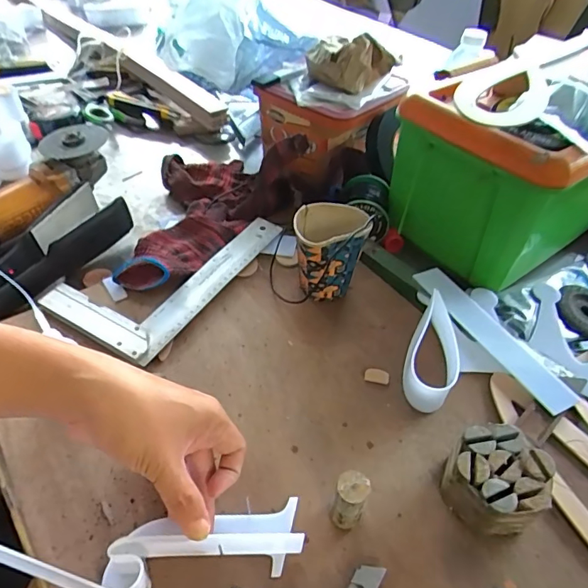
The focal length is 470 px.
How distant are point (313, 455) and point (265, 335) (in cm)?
14.1

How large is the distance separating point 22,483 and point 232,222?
0.363 m

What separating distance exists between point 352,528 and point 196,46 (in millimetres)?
631

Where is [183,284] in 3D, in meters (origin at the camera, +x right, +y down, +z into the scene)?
(-0.125, -0.010, 0.531)

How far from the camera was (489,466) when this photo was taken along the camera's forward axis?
0.361 m

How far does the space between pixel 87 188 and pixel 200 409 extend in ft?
1.293

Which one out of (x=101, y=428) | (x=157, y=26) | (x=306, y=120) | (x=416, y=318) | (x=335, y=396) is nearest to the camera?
(x=101, y=428)

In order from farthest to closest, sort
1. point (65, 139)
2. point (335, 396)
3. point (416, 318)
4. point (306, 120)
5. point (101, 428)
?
point (306, 120) → point (65, 139) → point (416, 318) → point (335, 396) → point (101, 428)

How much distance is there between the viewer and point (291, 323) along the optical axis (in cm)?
51.6

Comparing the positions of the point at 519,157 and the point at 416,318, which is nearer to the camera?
the point at 519,157

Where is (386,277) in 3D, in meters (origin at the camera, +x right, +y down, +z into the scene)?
(0.113, -0.019, 0.571)

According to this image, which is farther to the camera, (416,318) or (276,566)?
(416,318)

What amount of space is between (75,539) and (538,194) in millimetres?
512

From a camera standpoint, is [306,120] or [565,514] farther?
[306,120]

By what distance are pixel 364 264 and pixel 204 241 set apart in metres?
0.200

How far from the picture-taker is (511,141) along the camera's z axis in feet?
1.535

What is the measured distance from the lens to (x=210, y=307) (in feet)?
1.695

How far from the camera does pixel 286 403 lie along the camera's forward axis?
44.9cm

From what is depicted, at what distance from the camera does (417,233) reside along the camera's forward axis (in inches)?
24.75

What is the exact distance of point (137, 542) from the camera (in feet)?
1.054

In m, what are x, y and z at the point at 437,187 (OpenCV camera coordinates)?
(0.172, -0.127, 0.562)

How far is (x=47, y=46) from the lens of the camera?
1.145m

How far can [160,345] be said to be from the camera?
0.479 m
